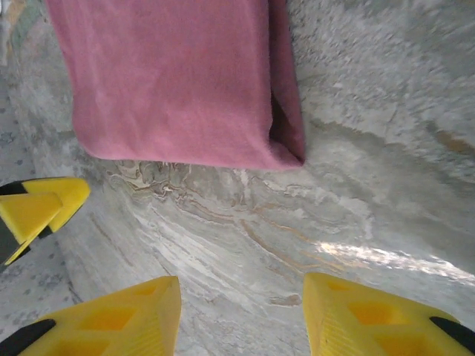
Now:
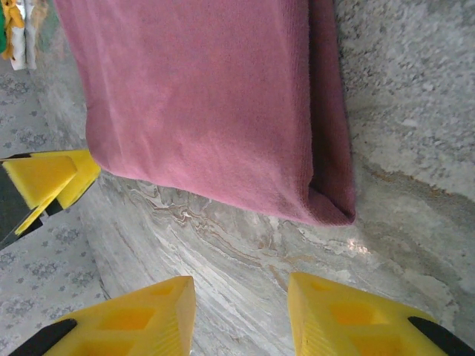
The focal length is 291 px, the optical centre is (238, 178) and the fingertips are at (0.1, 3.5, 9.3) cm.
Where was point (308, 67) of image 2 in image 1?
[268, 43]
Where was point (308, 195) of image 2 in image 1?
[269, 140]
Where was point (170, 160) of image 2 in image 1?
[156, 132]
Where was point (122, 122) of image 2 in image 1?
[110, 104]
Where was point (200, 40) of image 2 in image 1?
[186, 28]
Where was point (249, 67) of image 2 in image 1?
[226, 46]
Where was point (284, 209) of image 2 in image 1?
[252, 157]
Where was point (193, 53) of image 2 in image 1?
[179, 39]
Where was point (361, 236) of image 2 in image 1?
[310, 177]
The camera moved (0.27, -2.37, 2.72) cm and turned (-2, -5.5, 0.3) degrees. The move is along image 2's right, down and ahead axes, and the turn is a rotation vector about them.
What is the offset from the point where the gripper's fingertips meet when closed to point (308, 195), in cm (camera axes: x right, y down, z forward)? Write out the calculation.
Match in image 1: (269, 140)
Lens distortion: small
Without the rotation = (269, 140) rotated by (2, 5.5, -0.3) degrees = (298, 129)
Disparity in y = 129 − 195 = -66 px
Pixels from centre = 129 − 178 = -49 px
Depth = (focal length × move down − pixels from centre × move ahead) ÷ disparity = (291 × (-2.37) − (-49) × 2.72) ÷ (-66) = (-689.67 − (-133.28)) ÷ (-66) = -556.39 ÷ (-66) = 8.4 cm
Right of the camera = (x − centre x) × depth ÷ focal length = (308 − 238) × 8.4 ÷ 291 = 2.0 cm
Down from the camera = (y − centre y) × depth ÷ focal length = (195 − 178) × 8.4 ÷ 291 = 0.5 cm
Offset = (right, down, depth) − fingertips = (2.0, 0.5, 8.4) − (0.1, 3.5, 9.3) = (1.9, -3.0, -0.9) cm
Between the fingers? no
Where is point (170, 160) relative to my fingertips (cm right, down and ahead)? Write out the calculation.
Match in image 1: (156, 132)
Lens distortion: small
Without the rotation = (156, 132) rotated by (2, 5.5, -0.3) degrees = (185, 123)
Disparity in y = 123 − 160 = -37 px
Pixels from centre = 123 − 178 = -55 px
Depth = (focal length × move down − pixels from centre × move ahead) ÷ disparity = (291 × (-2.37) − (-55) × 2.72) ÷ (-37) = (-689.67 − (-149.6)) ÷ (-37) = -540.07 ÷ (-37) = 14.6 cm
Right of the camera = (x − centre x) × depth ÷ focal length = (170 − 238) × 14.6 ÷ 291 = -3.4 cm
Down from the camera = (y − centre y) × depth ÷ focal length = (160 − 178) × 14.6 ÷ 291 = -0.9 cm
Offset = (right, down, depth) − fingertips = (-3.4, -0.9, 14.6) − (0.1, 3.5, 9.3) = (-3.5, -4.4, 5.3) cm
Between the fingers? no
